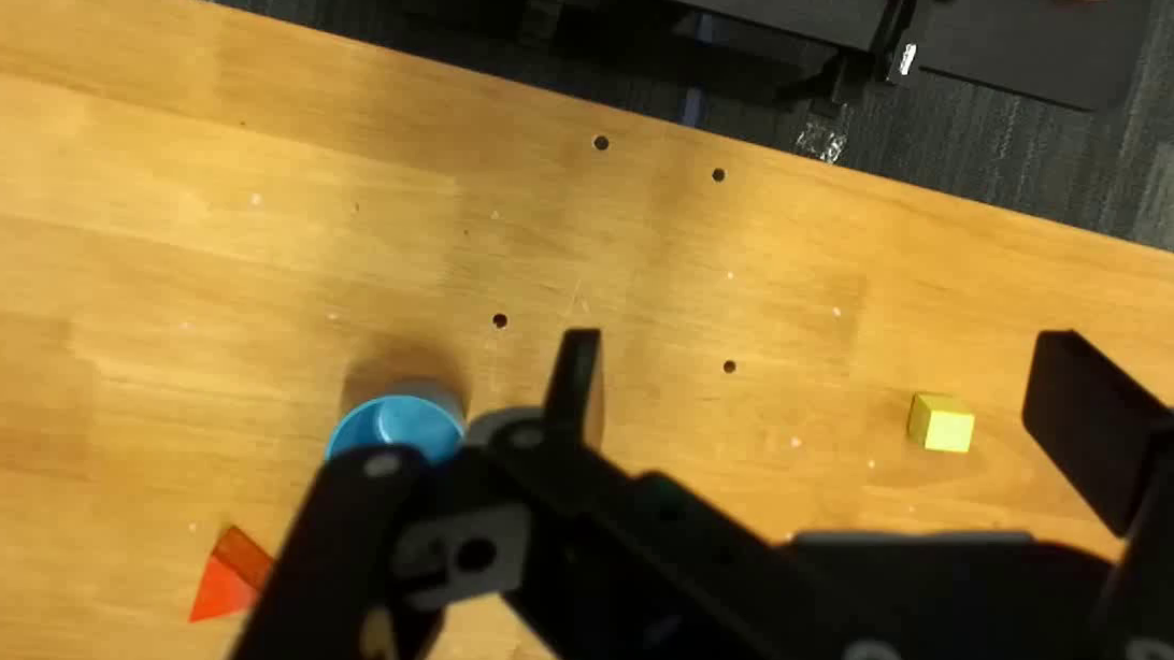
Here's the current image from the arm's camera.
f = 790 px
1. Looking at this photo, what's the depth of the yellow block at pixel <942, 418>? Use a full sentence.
The depth of the yellow block at pixel <942, 418> is 57.1 cm.
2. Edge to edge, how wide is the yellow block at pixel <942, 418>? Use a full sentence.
A grasp on the yellow block at pixel <942, 418> requires a jaw opening of about 4.6 cm.
